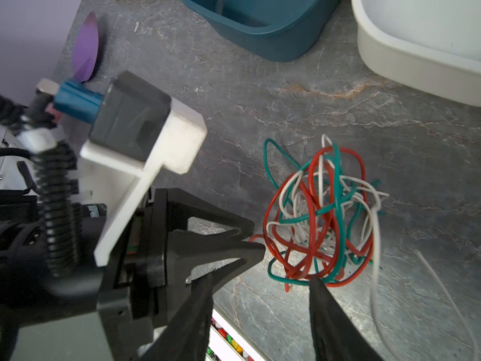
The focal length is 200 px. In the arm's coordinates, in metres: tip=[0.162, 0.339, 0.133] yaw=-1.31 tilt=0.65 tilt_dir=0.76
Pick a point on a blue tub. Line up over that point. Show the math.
Blue tub: at (276, 28)
Spot straight below the gripper: (298, 235)
Error right in the image ≈ -0.004 m
Error up in the image ≈ 0.164 m
Image right, in the arm's axes = (cos(yaw), sin(yaw)) = (cos(-1.31), sin(-1.31)) = (0.258, -0.966)
Image up, in the arm's axes = (-sin(yaw), cos(yaw)) = (0.966, 0.258)
Move = error right × image right + error up × image up = -0.004 × (0.258, -0.966) + 0.164 × (0.966, 0.258) = (0.157, 0.046) m
New position = tip + move = (0.162, 0.339) + (0.157, 0.046) = (0.319, 0.385) m
Distance to move = √(0.157² + 0.046²) = 0.164 m
Lined up before moving (within 0.02 m)? 0.164 ≥ 0.02, so no
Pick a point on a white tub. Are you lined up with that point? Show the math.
White tub: at (464, 50)
Spot straight below the gripper: (298, 235)
Error right in the image ≈ 0.144 m
Error up in the image ≈ 0.153 m
Image right, in the arm's axes = (cos(yaw), sin(yaw)) = (cos(-1.31), sin(-1.31)) = (0.258, -0.966)
Image up, in the arm's axes = (-sin(yaw), cos(yaw)) = (0.966, 0.258)
Move = error right × image right + error up × image up = 0.144 × (0.258, -0.966) + 0.153 × (0.966, 0.258) = (0.185, -0.100) m
New position = tip + move = (0.162, 0.339) + (0.185, -0.100) = (0.347, 0.239) m
Distance to move = √(0.185² + (-0.100)²) = 0.210 m
Lined up (within 0.02 m)? 0.210 ≥ 0.02, so no
